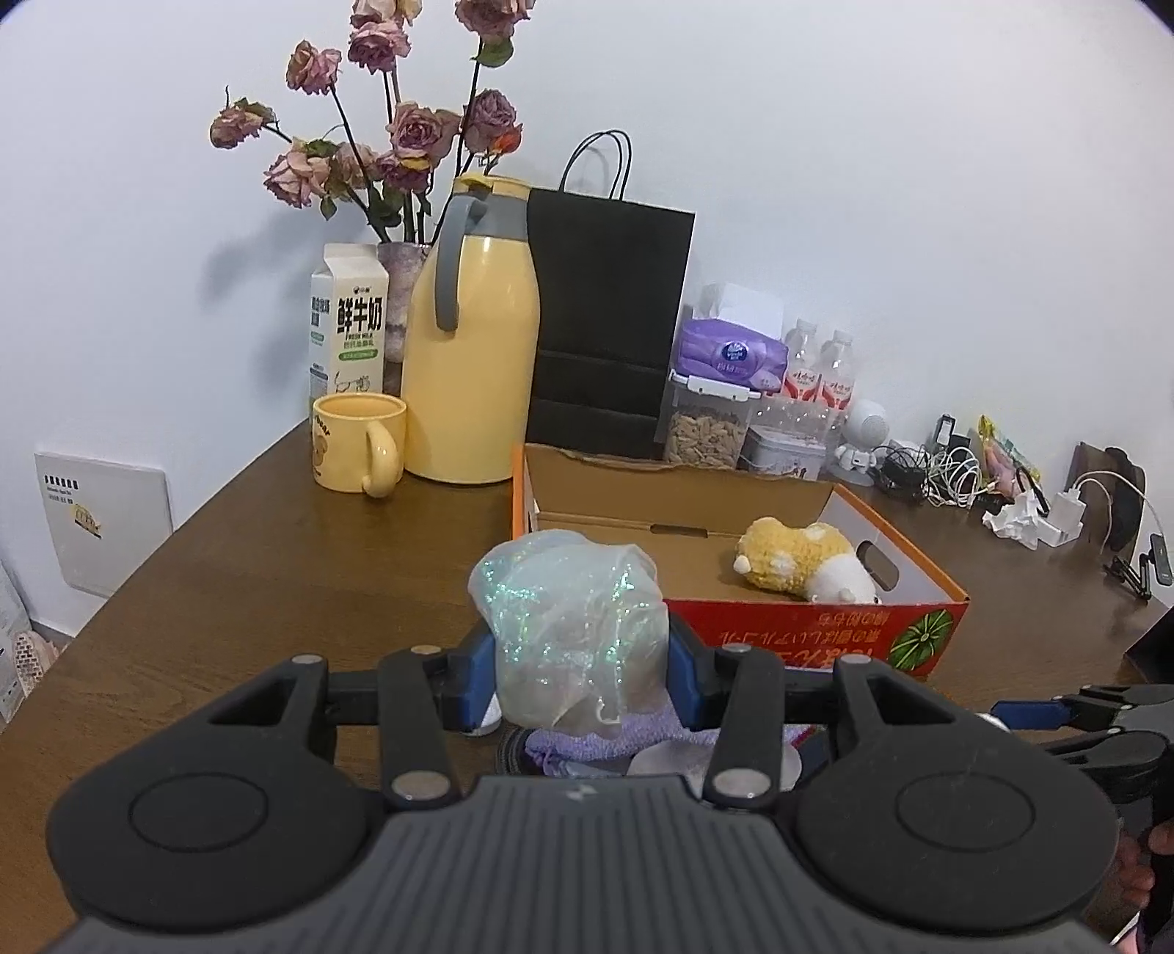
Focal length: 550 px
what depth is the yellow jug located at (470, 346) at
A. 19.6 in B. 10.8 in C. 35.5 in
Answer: A.
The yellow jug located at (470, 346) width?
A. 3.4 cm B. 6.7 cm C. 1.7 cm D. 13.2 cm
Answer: D.
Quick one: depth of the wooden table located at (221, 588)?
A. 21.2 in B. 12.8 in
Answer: B.
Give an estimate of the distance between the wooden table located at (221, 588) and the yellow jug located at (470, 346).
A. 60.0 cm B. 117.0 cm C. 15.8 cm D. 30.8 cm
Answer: D.
